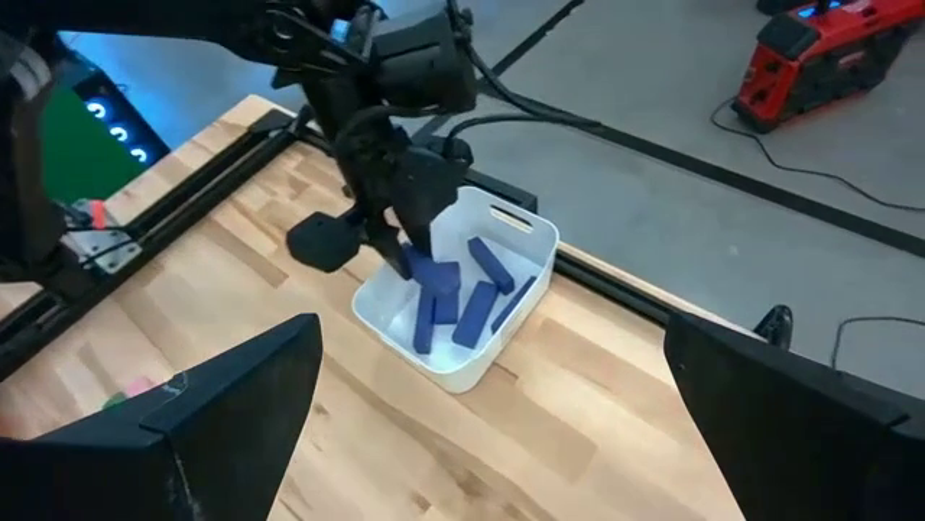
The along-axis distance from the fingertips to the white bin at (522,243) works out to 0.408 m.
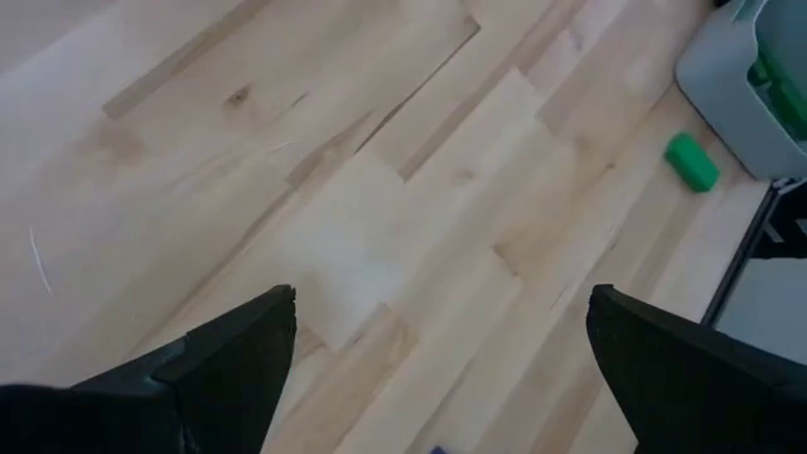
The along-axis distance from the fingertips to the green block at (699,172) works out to 0.316 m.
